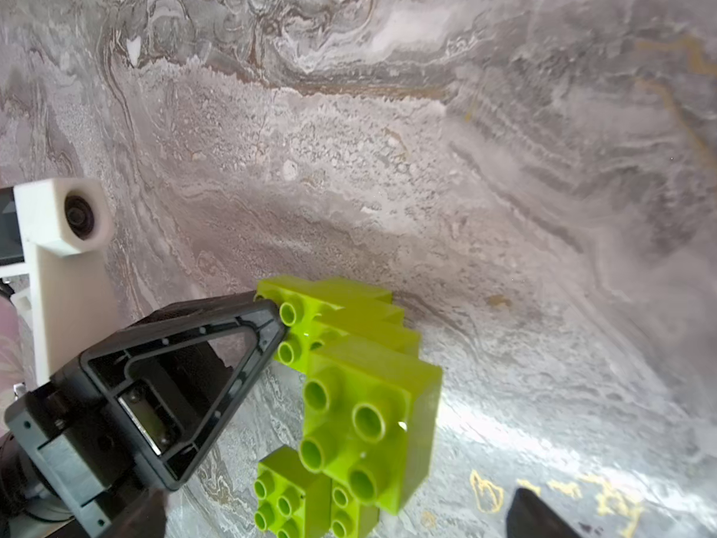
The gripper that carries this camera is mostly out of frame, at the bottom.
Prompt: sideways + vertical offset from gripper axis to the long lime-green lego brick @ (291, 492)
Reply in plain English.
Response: The in-plane displacement from the gripper axis to the long lime-green lego brick @ (291, 492) amounts to 1.8 cm left and 7.0 cm down.

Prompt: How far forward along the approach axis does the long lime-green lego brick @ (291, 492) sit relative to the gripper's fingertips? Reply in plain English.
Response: The forward offset of the long lime-green lego brick @ (291, 492) from the gripper's fingertips along the gripper's pointing direction is 6.0 cm.

